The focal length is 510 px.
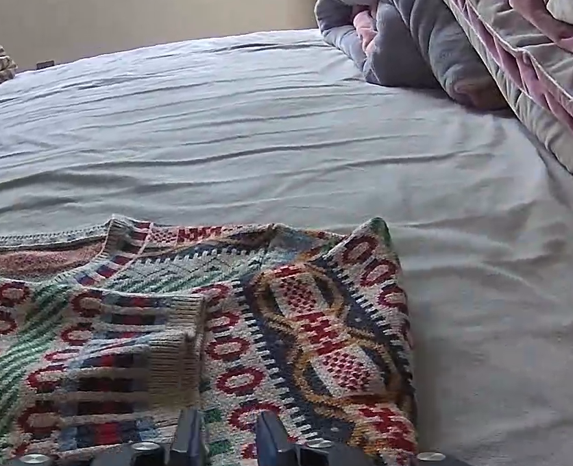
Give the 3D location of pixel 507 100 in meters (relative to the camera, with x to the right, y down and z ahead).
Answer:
(0.246, -0.152, 0.515)

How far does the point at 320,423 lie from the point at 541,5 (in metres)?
0.429

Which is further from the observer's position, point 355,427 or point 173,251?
point 173,251

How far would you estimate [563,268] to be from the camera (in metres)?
0.284

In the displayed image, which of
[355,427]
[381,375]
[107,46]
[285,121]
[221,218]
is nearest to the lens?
[355,427]

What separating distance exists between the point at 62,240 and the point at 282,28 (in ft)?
6.855

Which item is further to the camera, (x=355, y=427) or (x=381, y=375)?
(x=381, y=375)

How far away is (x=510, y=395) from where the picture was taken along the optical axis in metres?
0.200

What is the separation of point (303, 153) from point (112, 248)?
0.714 ft

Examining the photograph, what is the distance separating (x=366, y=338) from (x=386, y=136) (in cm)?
32.2

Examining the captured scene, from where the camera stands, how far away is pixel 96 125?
601mm

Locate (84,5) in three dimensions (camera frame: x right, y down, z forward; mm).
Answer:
(-857, -1048, 1986)

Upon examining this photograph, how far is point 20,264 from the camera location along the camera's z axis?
0.303 meters

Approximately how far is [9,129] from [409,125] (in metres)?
0.540

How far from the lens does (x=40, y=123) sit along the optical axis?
25.71 inches

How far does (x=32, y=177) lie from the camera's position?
0.446 m

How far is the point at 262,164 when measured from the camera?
449mm

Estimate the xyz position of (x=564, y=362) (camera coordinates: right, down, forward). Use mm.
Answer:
(136, 57, 214)

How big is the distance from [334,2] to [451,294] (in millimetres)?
907

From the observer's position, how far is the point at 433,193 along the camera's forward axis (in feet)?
1.225

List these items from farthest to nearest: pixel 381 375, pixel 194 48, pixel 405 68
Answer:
1. pixel 194 48
2. pixel 405 68
3. pixel 381 375

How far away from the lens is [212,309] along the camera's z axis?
242 mm

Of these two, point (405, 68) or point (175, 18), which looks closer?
point (405, 68)
